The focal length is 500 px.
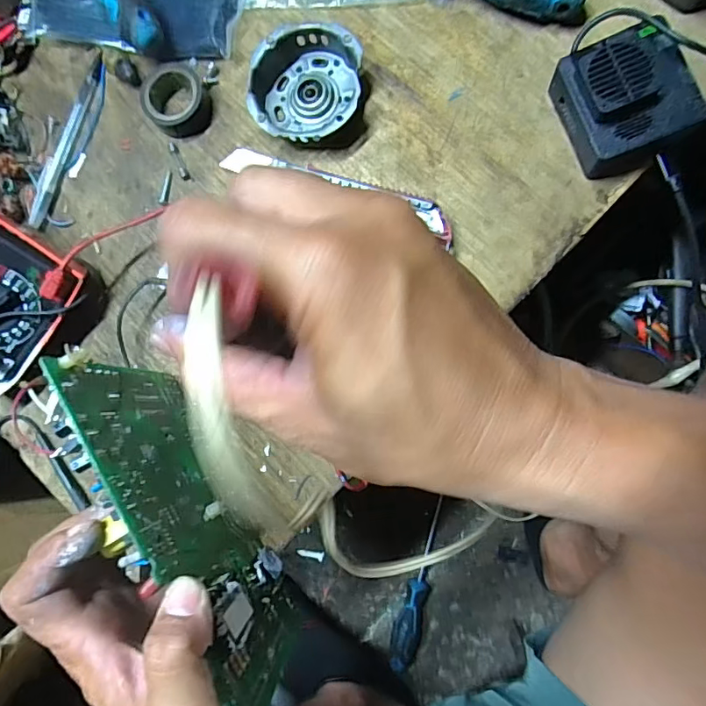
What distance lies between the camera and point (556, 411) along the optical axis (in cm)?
14.2

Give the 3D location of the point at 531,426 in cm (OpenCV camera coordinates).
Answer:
(5.0, 2.1, 14.0)

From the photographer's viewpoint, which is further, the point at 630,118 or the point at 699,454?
the point at 630,118

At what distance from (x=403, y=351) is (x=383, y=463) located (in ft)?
0.12

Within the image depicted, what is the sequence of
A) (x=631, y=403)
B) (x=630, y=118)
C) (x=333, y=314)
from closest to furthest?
1. (x=333, y=314)
2. (x=631, y=403)
3. (x=630, y=118)

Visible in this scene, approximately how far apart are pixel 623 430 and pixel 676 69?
0.972 ft

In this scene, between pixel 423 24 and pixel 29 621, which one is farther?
pixel 423 24

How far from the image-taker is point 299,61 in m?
0.39

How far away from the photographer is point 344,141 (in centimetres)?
38.9

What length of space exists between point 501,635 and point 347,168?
608 millimetres

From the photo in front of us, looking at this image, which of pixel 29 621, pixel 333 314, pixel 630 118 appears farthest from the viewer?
pixel 630 118

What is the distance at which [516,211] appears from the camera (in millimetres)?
365

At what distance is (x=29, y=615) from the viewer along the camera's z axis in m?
0.22

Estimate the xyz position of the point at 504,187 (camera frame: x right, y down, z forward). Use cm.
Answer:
(11.1, -12.0, 36.8)

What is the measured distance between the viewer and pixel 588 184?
357 mm

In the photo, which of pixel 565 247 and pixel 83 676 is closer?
pixel 83 676

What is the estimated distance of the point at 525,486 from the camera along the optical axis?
0.14 metres

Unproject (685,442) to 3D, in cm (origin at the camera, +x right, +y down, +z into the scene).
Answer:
(9.3, 2.5, 13.9)

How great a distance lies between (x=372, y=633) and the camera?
26.97 inches

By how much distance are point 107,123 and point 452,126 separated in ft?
0.91

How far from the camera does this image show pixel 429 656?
0.66 m

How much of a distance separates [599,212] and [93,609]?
388 millimetres

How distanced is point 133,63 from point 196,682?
0.43 metres
